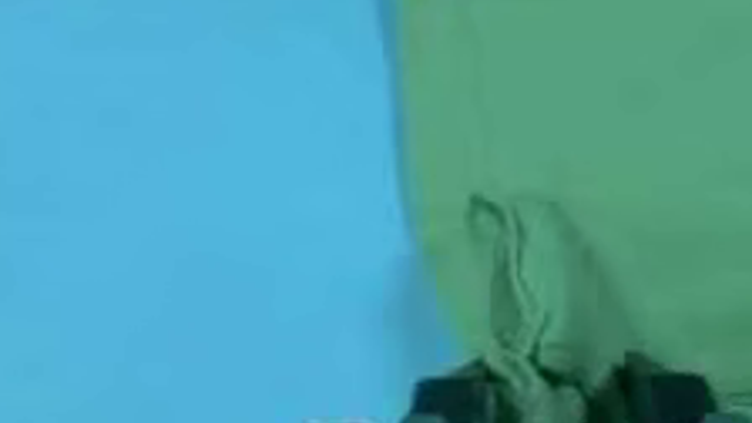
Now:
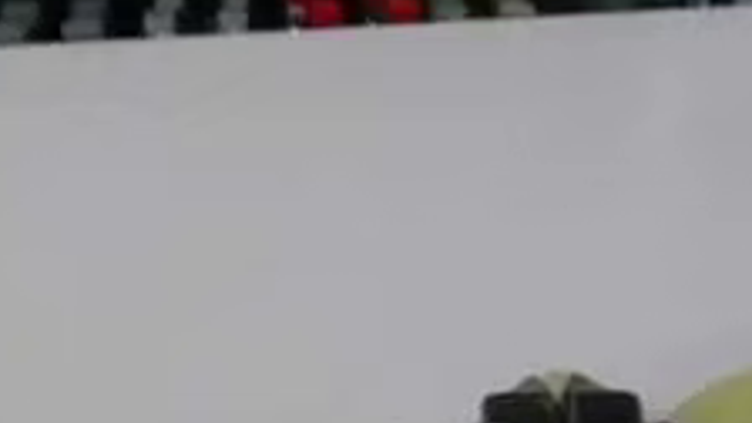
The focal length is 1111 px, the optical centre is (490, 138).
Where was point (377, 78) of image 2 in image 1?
out of view
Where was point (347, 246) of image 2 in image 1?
[329, 67]
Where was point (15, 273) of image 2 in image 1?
out of view
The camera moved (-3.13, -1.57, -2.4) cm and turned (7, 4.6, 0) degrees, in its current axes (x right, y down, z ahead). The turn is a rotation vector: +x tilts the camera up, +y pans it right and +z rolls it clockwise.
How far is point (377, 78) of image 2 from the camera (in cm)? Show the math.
Match in image 1: out of view, so can't triangulate
Depth by eye ≈ 48.7 cm
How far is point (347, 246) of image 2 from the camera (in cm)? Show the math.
Match in image 1: (329, 67)
Lens distortion: small
Without the rotation = (329, 67) rotated by (-7, -4.6, 0) degrees = (237, 203)
Shift in x = 237 − 347 = -110 px
Pixels from centre = 237 − 490 = -253 px
Depth = (focal length × move right − pixels from centre × move ahead) / shift = (1111 × (-3.13) − (-253) × (-2.4)) / (-110) = (-3477.43 − 607.2) / (-110) = -4084.63 / (-110) = 37.1 cm
